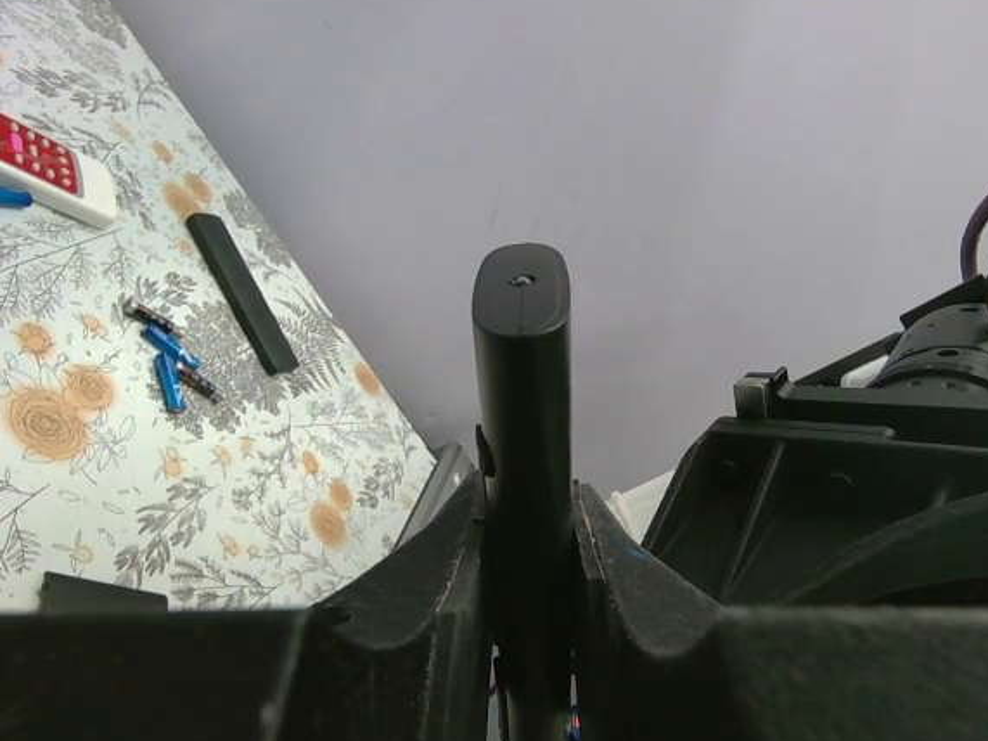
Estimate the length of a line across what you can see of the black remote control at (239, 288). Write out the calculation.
Real size ≈ 15.2 cm
Edges: (199, 213), (285, 371)
Size in the image = sqrt((285 - 199)^2 + (371 - 213)^2) = 180 px
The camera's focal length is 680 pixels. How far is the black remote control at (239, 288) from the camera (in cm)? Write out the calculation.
Distance = focal length * real size / size in the image = 680 * 15.2 / 180 = 57.4 cm
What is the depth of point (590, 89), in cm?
66.6
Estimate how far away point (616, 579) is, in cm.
8.8
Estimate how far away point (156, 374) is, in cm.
45.8
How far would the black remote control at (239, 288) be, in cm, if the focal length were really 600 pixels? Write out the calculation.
Distance = focal length * real size / size in the image = 600 * 15.2 / 180 = 50.7 cm
